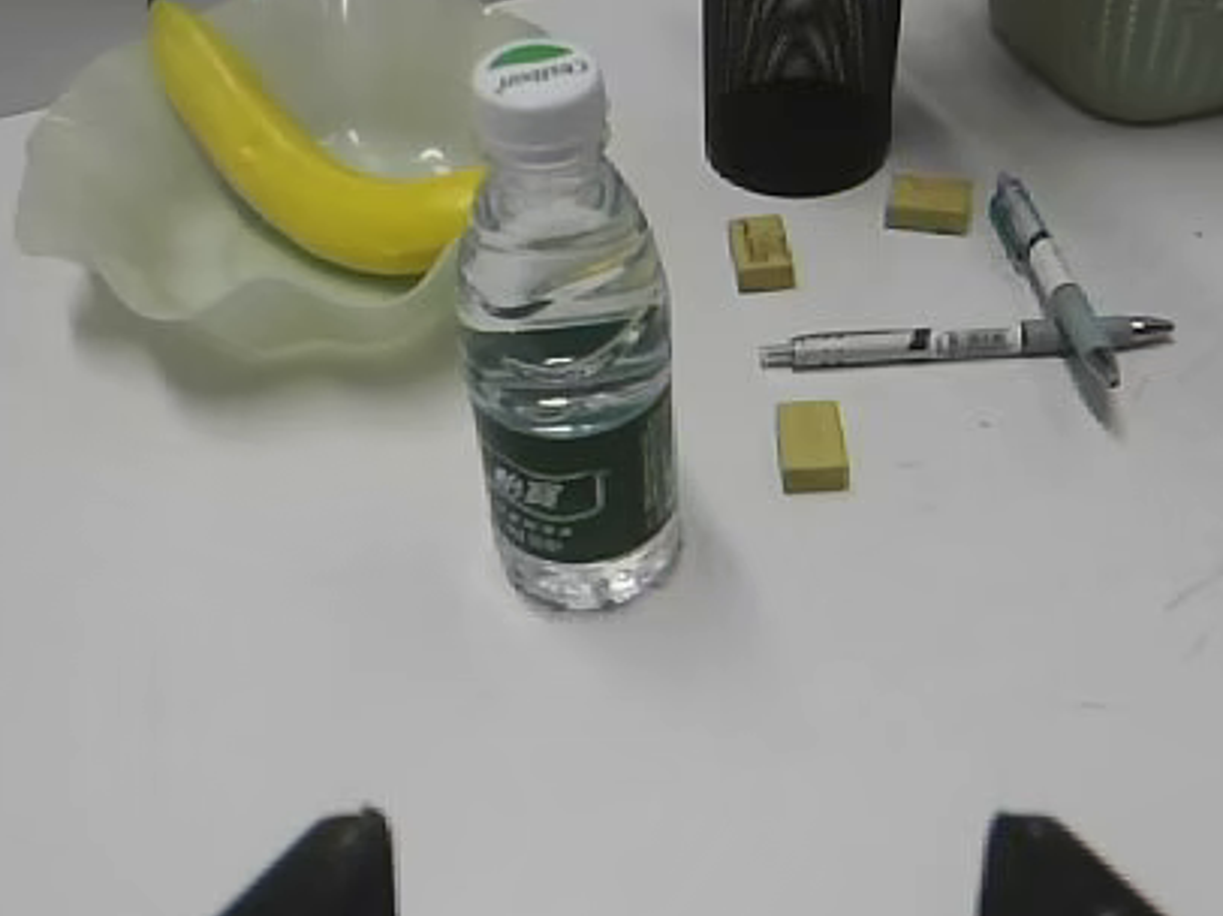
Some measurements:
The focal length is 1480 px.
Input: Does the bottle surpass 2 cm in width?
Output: Yes.
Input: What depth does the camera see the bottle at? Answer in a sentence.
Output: The bottle sits about 36.6 cm away.
